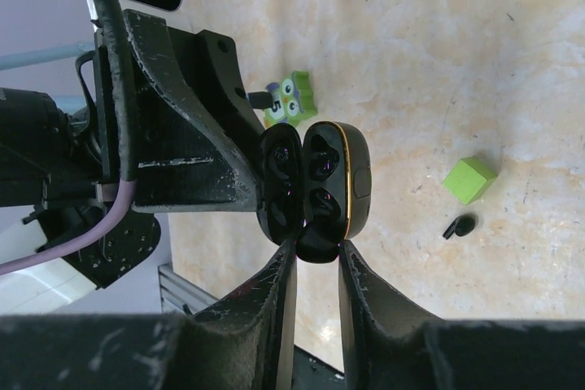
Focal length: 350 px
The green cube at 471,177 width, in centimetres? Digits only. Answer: 3
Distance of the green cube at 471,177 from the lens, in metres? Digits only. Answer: 0.26
